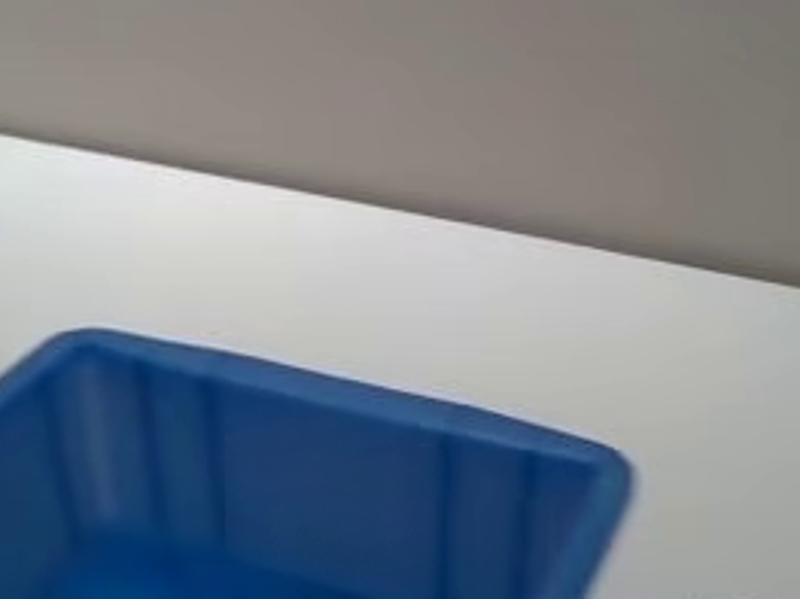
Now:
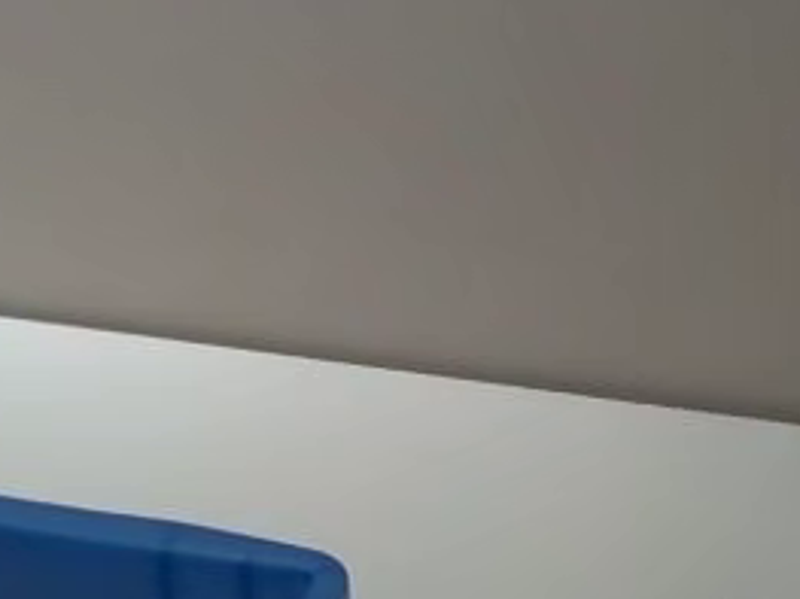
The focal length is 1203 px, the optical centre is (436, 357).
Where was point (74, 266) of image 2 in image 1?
[324, 131]
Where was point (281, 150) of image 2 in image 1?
[546, 21]
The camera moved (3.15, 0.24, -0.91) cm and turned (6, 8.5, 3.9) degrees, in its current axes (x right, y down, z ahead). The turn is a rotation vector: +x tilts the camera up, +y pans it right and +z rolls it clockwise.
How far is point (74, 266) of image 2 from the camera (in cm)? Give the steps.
In image 1: (324, 131)
Lens distortion: small
With the camera's turn undone = (324, 131) rotated by (-6, -8.5, -3.9) degrees = (132, 270)
Shift in x = 132 - 74 = 58 px
Pixels from centre = 132 - 436 = -304 px
Depth = (focal length * move right - pixels from centre * move ahead) / shift = (1203 * 3.15 - (-304) * (-0.91)) / 58 = (3789.45 - 276.64) / 58 = 3512.81 / 58 = 60.6 cm
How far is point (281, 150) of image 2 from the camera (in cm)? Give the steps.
In image 1: (546, 21)
Lens distortion: small
With the camera's turn undone = (546, 21) rotated by (-6, -8.5, -3.9) degrees = (348, 153)
Shift in x = 348 - 281 = 67 px
Pixels from centre = 348 - 436 = -88 px
Depth = (focal length * move right - pixels from centre * move ahead) / shift = (1203 * 3.15 - (-88) * (-0.91)) / 67 = (3789.45 - 80.08) / 67 = 3709.37 / 67 = 55.4 cm
